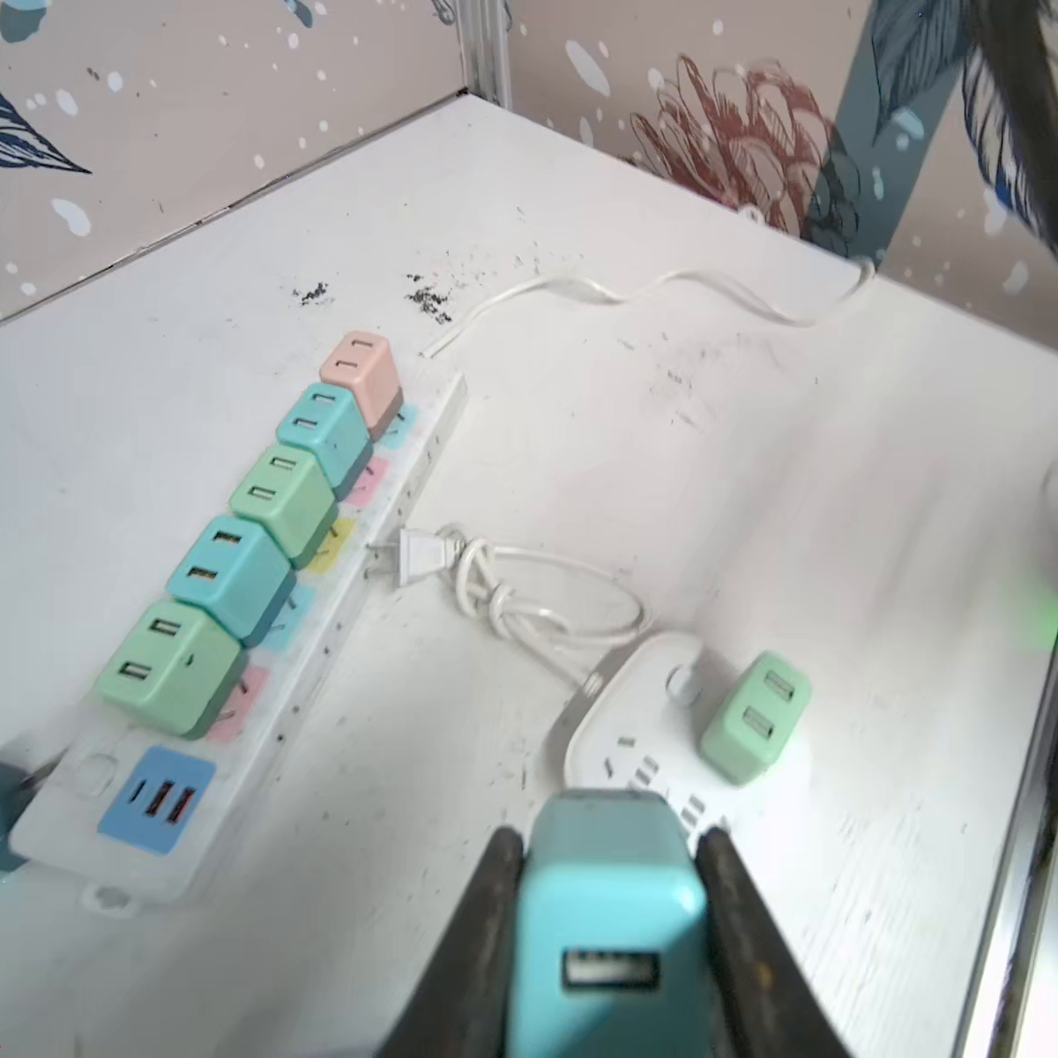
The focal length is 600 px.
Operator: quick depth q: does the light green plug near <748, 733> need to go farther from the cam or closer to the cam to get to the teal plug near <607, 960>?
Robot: Closer.
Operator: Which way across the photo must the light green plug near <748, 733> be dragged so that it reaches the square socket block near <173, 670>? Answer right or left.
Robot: Left.
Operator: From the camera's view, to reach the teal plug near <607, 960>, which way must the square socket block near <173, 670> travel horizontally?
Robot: Right.
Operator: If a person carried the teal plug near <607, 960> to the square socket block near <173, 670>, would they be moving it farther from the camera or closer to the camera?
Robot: Farther.
